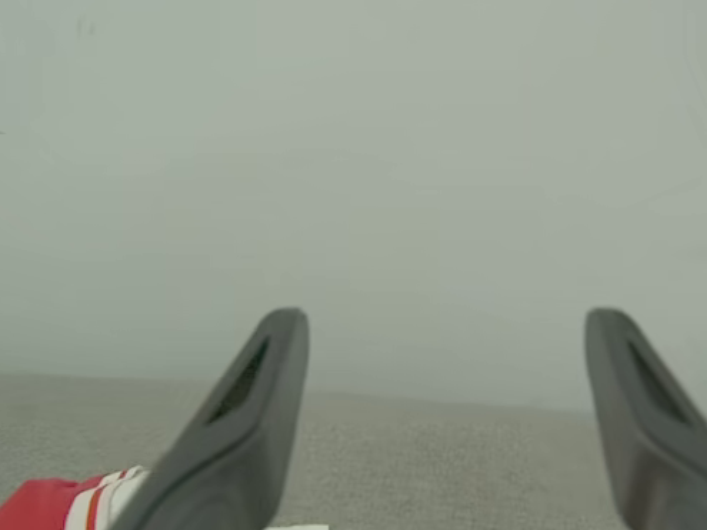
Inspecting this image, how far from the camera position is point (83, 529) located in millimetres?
281

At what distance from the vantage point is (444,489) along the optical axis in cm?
37.0

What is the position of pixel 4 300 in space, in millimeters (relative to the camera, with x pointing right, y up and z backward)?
(-356, -37, -753)

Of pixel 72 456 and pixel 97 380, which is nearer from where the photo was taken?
pixel 72 456

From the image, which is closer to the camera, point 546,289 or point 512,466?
point 512,466

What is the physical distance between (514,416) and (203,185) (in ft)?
1.188

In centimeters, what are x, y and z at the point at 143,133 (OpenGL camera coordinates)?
(-18.9, 11.9, -65.8)

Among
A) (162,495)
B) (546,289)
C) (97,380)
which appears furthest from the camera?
(546,289)

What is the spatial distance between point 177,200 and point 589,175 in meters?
0.374

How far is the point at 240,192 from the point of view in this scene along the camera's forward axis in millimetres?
652

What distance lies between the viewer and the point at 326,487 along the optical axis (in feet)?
1.233

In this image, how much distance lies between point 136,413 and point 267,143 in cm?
26.8

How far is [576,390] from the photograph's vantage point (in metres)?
0.628

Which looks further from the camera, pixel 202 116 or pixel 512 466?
pixel 202 116

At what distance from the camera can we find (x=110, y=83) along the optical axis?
65.2cm

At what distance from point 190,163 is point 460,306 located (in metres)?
0.279

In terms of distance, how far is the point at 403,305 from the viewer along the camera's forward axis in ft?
2.123

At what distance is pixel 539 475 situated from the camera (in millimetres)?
380

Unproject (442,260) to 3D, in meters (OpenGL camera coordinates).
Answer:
(0.080, 0.004, -0.625)

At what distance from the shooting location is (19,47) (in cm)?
66.3

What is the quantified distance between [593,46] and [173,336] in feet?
1.567

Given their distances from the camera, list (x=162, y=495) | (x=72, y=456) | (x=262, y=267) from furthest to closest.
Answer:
1. (x=262, y=267)
2. (x=72, y=456)
3. (x=162, y=495)

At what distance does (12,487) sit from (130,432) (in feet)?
0.244
